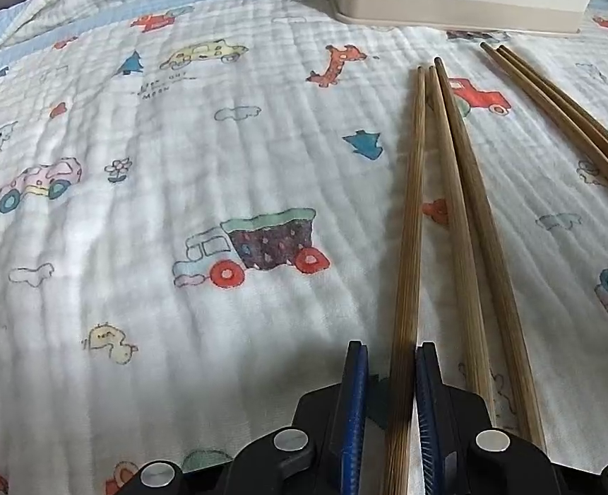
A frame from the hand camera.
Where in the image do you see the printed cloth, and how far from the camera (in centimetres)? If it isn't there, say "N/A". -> column 105, row 213, 16.4 cm
